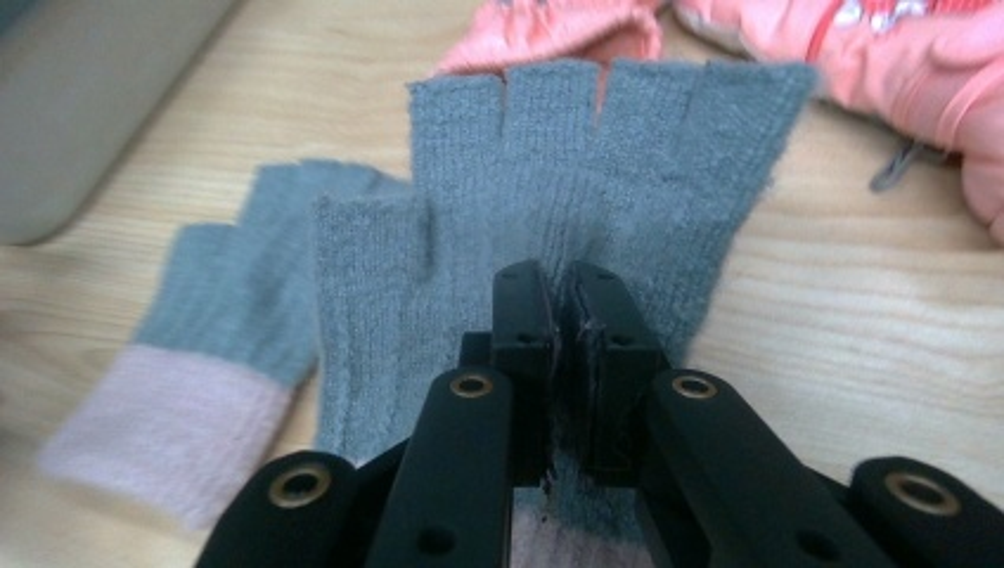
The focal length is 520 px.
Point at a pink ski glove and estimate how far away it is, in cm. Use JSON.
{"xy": [524, 29], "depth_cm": 20.1}
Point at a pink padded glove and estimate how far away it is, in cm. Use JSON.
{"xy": [905, 55], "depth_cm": 17.1}
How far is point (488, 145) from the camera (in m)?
0.120
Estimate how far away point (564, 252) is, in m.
0.117
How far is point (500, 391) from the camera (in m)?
0.071
